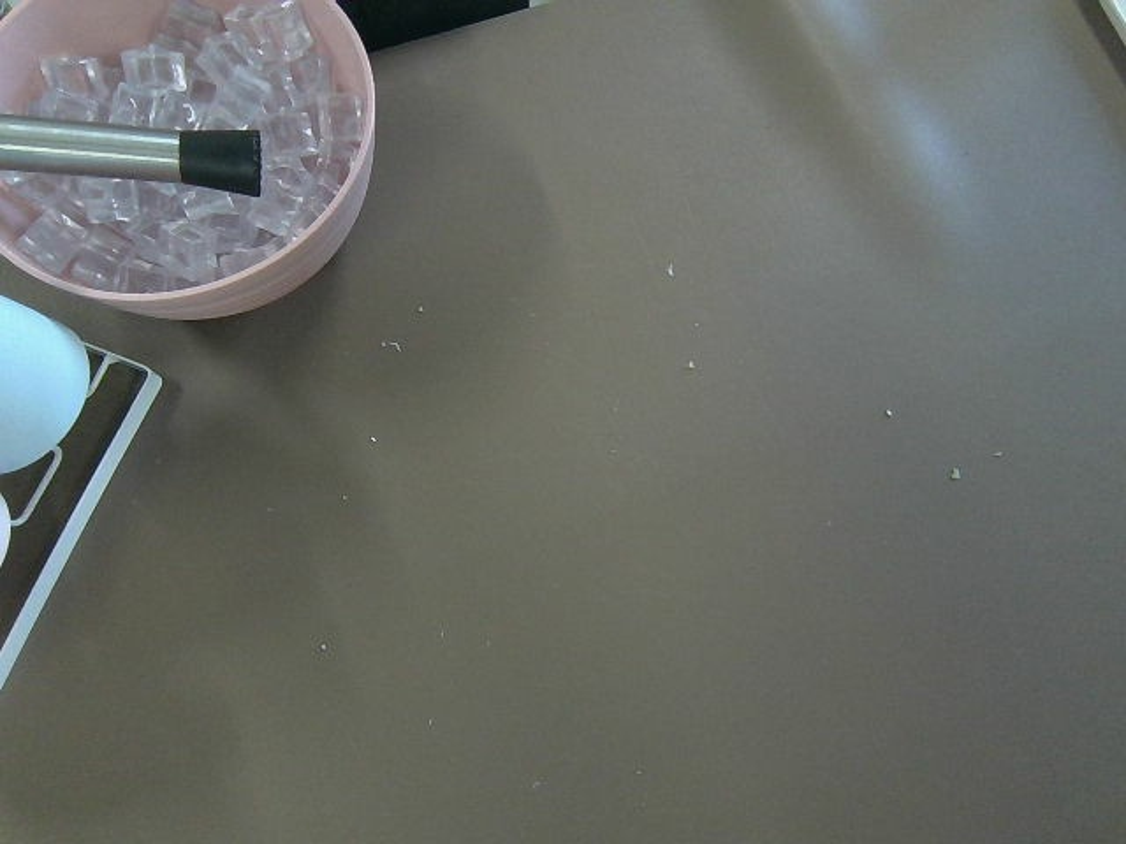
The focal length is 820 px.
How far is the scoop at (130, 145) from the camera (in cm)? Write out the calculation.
Physical span ≈ 2.3 cm
Endpoints: (128, 179), (132, 128)
Apparent span = √((132 − 128)² + (179 − 128)²) = 51 px
Distance = focal length × physical span ÷ apparent span = 820 × 2.3 ÷ 51 = 37.0 cm
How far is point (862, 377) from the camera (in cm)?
46.2
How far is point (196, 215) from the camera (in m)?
0.409
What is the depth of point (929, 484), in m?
0.447
